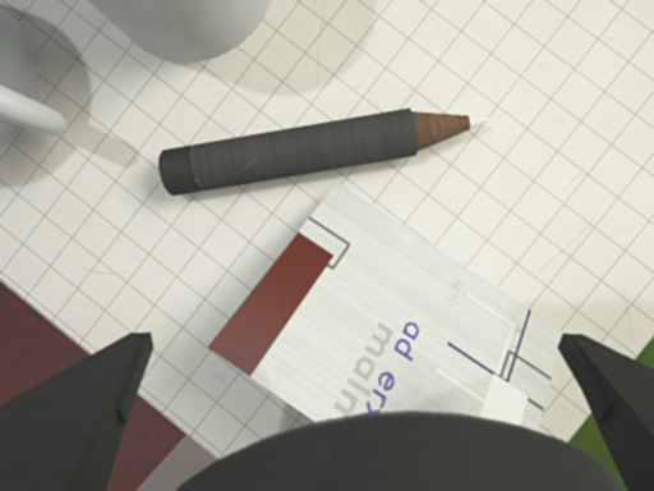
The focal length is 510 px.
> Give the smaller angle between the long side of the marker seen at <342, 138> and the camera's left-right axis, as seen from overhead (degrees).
9
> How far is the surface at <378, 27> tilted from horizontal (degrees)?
0
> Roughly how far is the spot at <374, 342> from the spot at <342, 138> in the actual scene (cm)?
7.7
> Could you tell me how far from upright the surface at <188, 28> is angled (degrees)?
0
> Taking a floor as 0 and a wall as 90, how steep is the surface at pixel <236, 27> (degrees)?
90
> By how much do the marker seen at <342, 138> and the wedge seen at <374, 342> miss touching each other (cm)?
0.7
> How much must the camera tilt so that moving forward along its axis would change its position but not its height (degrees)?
87
